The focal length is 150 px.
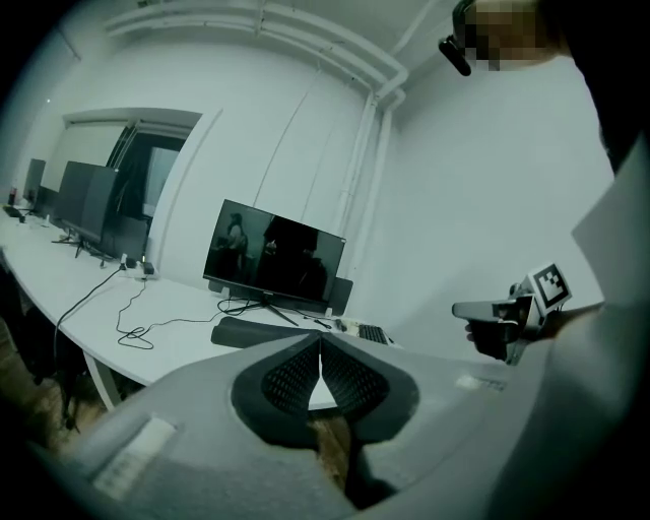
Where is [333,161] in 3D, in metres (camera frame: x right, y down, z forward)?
(0.085, -0.698, 1.012)

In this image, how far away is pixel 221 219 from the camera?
1.970 ft

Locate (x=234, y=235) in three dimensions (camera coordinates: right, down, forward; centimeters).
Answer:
(-38.9, -10.0, 62.4)

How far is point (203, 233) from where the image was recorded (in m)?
0.75

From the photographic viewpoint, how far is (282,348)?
8.1cm

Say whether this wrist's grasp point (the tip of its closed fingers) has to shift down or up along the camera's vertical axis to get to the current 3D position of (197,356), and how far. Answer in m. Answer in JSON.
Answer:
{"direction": "down", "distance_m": 0.202}

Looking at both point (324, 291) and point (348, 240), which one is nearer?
point (324, 291)

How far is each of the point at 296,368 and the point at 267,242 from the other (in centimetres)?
65.7

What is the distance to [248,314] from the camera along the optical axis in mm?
635

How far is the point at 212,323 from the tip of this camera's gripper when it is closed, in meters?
0.57

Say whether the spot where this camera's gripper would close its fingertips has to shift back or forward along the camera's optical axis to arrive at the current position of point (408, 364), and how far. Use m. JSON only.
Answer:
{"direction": "back", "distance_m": 0.051}

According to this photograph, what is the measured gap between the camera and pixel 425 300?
760mm

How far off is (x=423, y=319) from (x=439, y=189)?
0.83 meters

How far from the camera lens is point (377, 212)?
114.7cm

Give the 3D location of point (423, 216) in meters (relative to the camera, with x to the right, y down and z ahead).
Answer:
(0.679, -0.275, 0.908)

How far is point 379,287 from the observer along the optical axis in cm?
108.9

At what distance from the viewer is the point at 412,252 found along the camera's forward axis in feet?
3.02

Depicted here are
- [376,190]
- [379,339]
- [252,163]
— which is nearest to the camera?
[379,339]

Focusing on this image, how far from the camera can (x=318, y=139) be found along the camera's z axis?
95.7 centimetres

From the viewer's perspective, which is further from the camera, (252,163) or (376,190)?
(376,190)

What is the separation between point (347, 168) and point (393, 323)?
1.15 metres

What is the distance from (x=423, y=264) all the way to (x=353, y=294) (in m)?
0.51

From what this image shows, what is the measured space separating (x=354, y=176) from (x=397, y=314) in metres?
0.98

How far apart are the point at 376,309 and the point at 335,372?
1.08 meters

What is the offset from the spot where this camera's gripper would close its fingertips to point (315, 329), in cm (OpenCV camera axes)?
(-4.0, 29.4, 58.8)

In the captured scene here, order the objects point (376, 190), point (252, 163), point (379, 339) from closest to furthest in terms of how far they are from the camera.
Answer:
1. point (379, 339)
2. point (252, 163)
3. point (376, 190)

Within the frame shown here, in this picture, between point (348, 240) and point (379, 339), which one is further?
point (348, 240)
